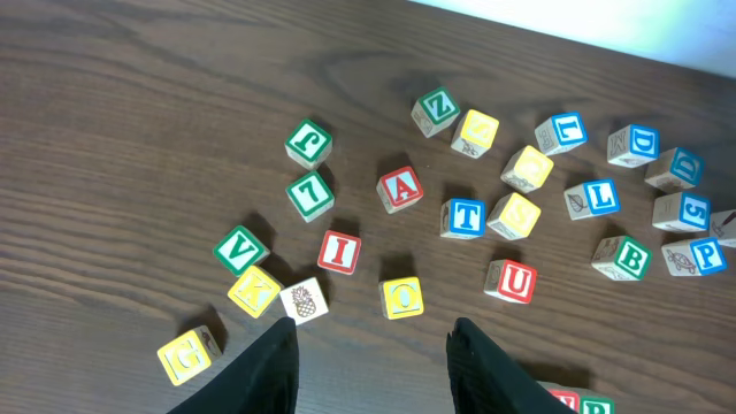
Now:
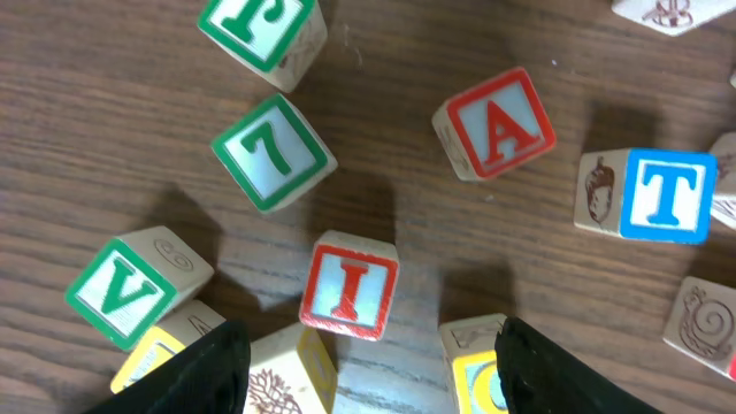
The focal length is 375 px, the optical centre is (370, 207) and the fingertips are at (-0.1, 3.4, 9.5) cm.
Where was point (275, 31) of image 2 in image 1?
[315, 147]
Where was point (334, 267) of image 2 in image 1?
[333, 241]
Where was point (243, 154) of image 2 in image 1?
[298, 192]
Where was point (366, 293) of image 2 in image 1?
[346, 253]
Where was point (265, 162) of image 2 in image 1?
[307, 196]
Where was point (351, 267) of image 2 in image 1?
[341, 241]
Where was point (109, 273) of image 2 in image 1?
[235, 240]
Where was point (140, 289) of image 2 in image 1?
[248, 248]
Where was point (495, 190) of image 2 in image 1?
[404, 219]
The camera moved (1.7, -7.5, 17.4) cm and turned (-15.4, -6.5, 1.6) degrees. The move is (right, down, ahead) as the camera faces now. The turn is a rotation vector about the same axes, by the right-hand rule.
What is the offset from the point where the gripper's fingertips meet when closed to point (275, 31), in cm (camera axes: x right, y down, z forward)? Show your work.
In image 1: (315, 147)
Lens distortion: small
Corrected for the turn = (315, 147) rotated by (15.4, 6.5, -1.6) degrees = (352, 39)
Shift in x = 352 - 275 = 77 px
Pixels from centre = 352 - 370 = -18 px
Depth = (focal length * move right - pixels from centre * move ahead) / shift = (375 * 1.7 - (-18) * 17.4) / 77 = (637.5 - (-313.2)) / 77 = 950.7 / 77 = 12.3 cm
Right of the camera = (x - centre x) * depth / focal length = (275 - 370) * 12.3 / 375 = -3.1 cm
Down from the camera = (y - centre y) * depth / focal length = (31 - 207) * 12.3 / 375 = -5.8 cm
From the fingertips = (right, down, depth) - fingertips = (-3.1, -5.8, 12.3) - (-0.1, 3.4, 9.5) = (-3.0, -9.2, 2.8) cm
Would the fingertips close on that exact spot? no
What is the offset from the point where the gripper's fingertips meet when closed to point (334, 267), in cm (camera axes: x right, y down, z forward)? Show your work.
In image 1: (333, 241)
Lens distortion: small
Corrected for the turn = (333, 241) rotated by (15.4, 6.5, -1.6) degrees = (375, 140)
Shift in y = 140 - 267 = -127 px
Pixels from centre = 140 - 207 = -67 px
Depth = (focal length * move down - pixels from centre * move ahead) / shift = (375 * (-7.5) - (-67) * 17.4) / (-127) = (-2812.5 - (-1165.8)) / (-127) = -1646.7 / (-127) = 13.0 cm
Right of the camera = (x - centre x) * depth / focal length = (334 - 370) * 13.0 / 375 = -1.2 cm
Down from the camera = (y - centre y) * depth / focal length = (267 - 207) * 13.0 / 375 = 2.1 cm
From the fingertips = (right, down, depth) - fingertips = (-1.2, 2.1, 13.0) - (-0.1, 3.4, 9.5) = (-1.1, -1.3, 3.5) cm
Would the fingertips close on that exact spot? no
